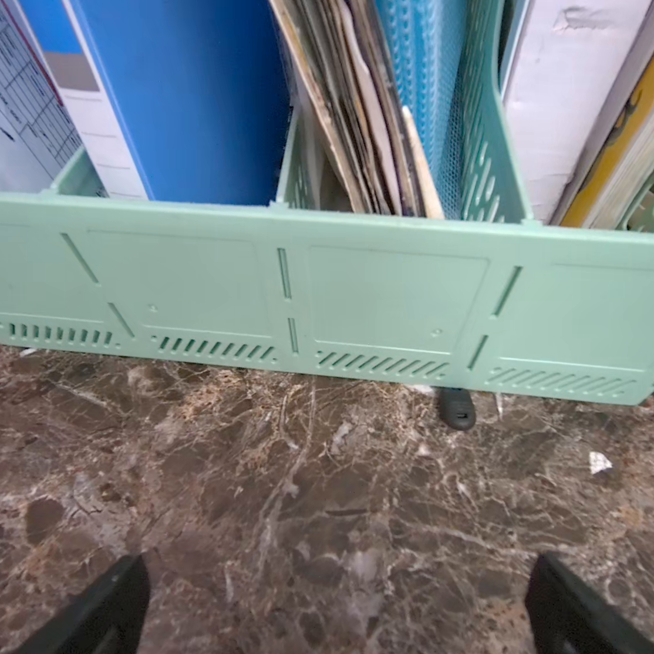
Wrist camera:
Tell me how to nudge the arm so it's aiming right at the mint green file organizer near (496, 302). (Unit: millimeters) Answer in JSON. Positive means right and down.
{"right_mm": 60, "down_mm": -38}

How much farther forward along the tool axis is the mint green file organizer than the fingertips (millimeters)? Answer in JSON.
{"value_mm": 74}

